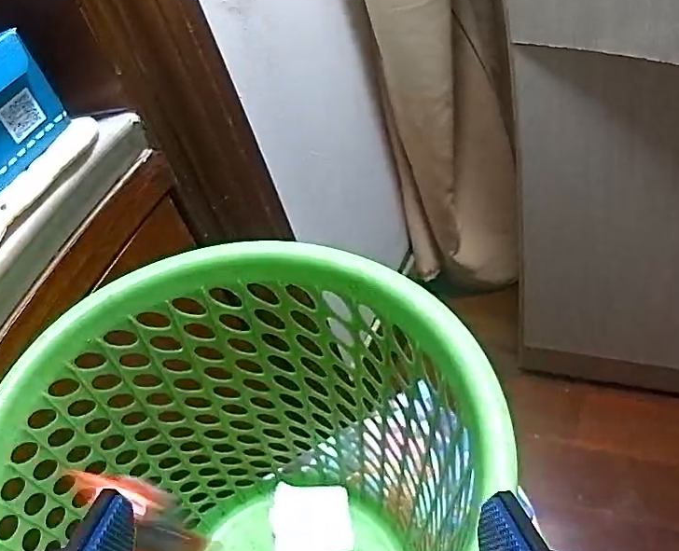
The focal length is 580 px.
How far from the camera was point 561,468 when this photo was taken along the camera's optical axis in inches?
27.04

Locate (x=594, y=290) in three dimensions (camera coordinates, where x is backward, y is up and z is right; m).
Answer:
(-0.637, -0.011, 0.303)

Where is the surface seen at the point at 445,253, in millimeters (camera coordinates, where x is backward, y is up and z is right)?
(-875, 36, 162)

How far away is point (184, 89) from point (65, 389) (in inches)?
8.80

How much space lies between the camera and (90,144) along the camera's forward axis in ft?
1.113

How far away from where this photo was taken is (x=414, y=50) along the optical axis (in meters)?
0.604

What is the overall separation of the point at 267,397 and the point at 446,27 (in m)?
0.440

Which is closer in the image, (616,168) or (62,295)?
(62,295)

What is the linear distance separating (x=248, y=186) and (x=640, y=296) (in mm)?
460

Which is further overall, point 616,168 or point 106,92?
point 616,168

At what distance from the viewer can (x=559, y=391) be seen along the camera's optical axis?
0.769 meters

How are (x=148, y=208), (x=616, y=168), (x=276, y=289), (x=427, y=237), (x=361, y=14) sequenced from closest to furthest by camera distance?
(x=276, y=289) < (x=148, y=208) < (x=616, y=168) < (x=361, y=14) < (x=427, y=237)

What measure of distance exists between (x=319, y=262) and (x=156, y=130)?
0.172 meters

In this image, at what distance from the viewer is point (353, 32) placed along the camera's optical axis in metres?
0.658

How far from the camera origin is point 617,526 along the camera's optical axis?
611 mm

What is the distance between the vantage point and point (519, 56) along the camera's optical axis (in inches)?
18.48

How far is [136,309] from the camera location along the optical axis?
32.4 centimetres

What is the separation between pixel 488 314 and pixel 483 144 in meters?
0.282

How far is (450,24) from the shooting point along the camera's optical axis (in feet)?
1.932

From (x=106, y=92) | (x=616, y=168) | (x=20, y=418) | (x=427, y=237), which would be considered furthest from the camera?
(x=427, y=237)

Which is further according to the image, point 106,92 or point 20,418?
point 106,92

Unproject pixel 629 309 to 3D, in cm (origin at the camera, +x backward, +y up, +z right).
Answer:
(-63.4, -3.2, 35.1)

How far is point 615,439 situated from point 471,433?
571 mm
